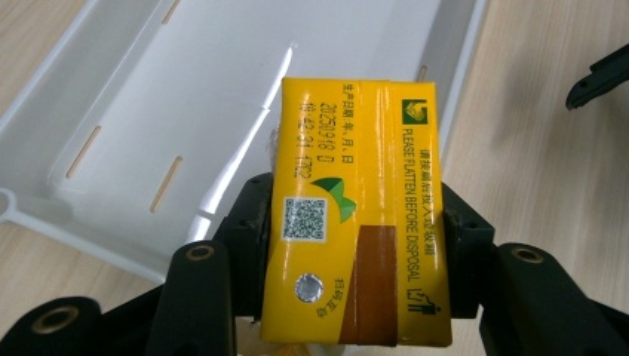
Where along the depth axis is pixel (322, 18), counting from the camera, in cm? 22.2 cm
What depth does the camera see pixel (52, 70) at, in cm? 16.6 cm
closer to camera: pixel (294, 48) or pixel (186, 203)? Pixel (186, 203)
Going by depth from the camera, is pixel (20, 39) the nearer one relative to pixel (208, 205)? No
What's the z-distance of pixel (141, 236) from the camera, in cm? 17.8 cm
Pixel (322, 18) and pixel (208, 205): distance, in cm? 14.7 cm
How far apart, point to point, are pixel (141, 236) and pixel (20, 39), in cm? 16.4 cm
